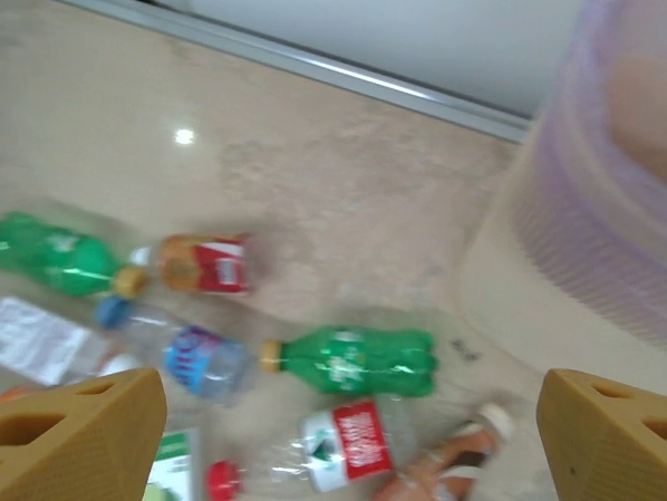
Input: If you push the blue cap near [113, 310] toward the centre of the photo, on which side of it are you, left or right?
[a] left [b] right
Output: a
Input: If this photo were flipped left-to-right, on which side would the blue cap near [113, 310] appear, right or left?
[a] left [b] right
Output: b
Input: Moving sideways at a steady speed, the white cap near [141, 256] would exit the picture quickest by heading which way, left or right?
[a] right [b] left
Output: b
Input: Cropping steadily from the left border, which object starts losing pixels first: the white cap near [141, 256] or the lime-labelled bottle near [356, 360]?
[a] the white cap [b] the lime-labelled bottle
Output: a
